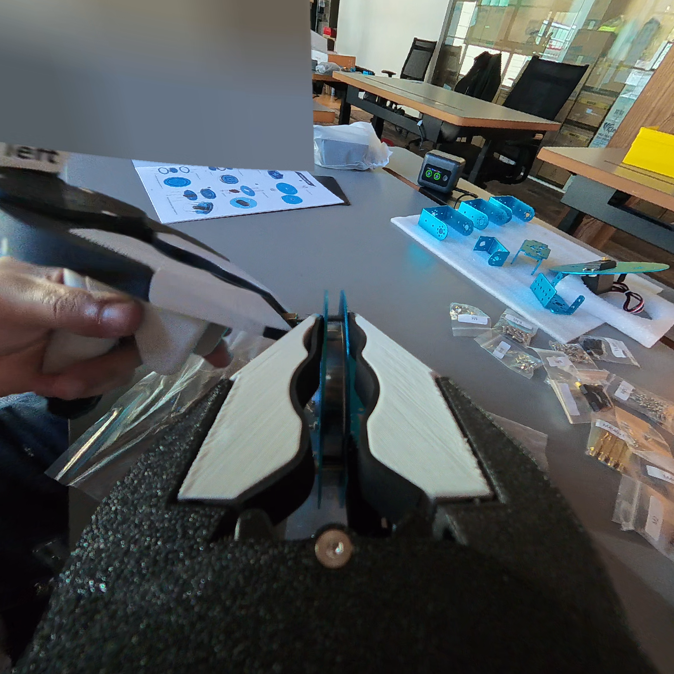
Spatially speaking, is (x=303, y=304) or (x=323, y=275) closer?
(x=303, y=304)

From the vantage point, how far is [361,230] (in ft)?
1.577

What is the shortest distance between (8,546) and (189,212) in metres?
0.406

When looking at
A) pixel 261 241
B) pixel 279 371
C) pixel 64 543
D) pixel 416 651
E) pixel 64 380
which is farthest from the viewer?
pixel 261 241

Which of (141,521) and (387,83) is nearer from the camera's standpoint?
(141,521)

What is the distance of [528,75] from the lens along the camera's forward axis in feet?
7.343

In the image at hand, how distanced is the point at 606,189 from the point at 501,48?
4228 mm

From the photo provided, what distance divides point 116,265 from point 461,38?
5.867 m

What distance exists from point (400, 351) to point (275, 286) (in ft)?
0.881

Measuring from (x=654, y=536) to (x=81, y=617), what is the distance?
30.8 cm

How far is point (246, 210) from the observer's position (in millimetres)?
472

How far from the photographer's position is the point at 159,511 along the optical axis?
0.059 meters

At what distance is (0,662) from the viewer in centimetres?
19.6

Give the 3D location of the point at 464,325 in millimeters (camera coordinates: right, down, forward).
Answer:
(139, -12, 343)

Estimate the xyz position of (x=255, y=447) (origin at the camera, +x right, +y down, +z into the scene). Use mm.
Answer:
(-19, 26, 73)

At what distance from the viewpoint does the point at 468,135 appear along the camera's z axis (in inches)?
61.49

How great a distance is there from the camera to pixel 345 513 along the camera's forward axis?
19.1 cm

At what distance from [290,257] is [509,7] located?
17.500ft

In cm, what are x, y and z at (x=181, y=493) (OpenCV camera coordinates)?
(-3.2, 3.2, 6.3)

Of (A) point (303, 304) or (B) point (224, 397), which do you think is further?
(A) point (303, 304)

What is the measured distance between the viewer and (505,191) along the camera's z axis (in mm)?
3282

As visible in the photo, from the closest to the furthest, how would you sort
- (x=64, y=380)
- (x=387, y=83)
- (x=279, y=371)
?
(x=279, y=371)
(x=64, y=380)
(x=387, y=83)

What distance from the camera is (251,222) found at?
17.78 inches
